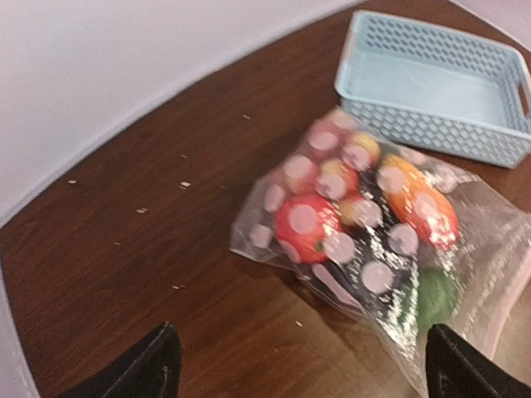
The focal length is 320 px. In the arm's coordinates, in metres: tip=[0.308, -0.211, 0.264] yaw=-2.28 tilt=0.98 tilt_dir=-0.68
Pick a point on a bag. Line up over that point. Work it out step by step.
Bag: pixel (400, 236)
Spot straight below the gripper: (313, 353)
Error right in the image ≈ 0.083 m
Error up in the image ≈ 0.103 m
Image right, in the arm's axes = (cos(yaw), sin(yaw)) = (cos(-2.28), sin(-2.28)) = (-0.651, -0.759)
Image up, in the arm's axes = (-sin(yaw), cos(yaw)) = (0.759, -0.651)
Move = error right * image right + error up * image up = 0.083 * (-0.651, -0.759) + 0.103 * (0.759, -0.651) = (0.024, -0.130) m
New position = tip + move = (0.308, -0.211) + (0.024, -0.130) = (0.332, -0.341) m
Length of the move = sqrt(0.024^2 + (-0.130)^2) = 0.132 m
Already lined up (within 0.02 m)? 0.132 >= 0.02, so no
